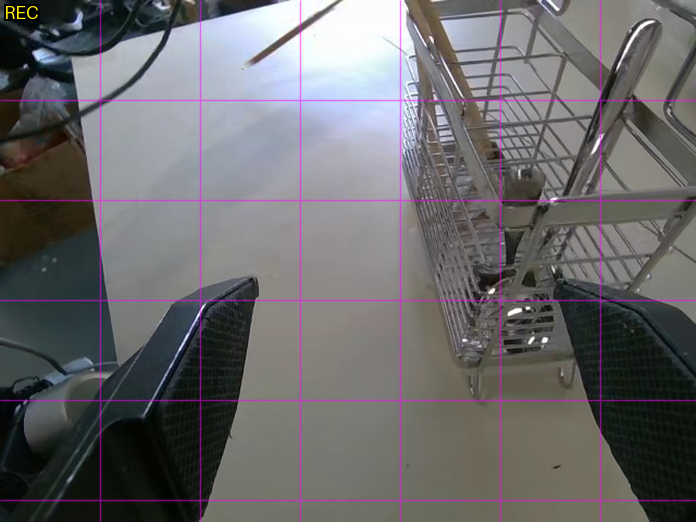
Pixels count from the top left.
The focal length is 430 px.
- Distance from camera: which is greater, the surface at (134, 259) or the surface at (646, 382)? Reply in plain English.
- The surface at (134, 259), I'd say.
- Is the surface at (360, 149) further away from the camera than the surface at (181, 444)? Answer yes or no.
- Yes
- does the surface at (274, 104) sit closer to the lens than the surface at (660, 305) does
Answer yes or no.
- No
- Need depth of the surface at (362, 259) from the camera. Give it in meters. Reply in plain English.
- It's about 0.328 meters away.
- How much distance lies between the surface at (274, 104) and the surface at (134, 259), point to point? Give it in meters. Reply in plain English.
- 0.240 meters or so.
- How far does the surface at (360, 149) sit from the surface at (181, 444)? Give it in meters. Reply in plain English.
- Around 0.385 meters, point to point.
